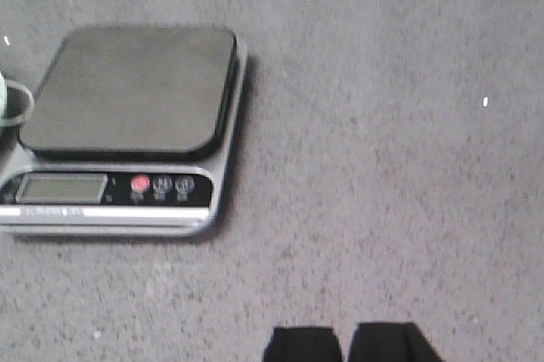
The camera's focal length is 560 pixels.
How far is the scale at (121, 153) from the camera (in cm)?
37.3
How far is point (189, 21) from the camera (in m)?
0.52
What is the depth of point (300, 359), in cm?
9.5
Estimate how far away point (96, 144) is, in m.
0.38
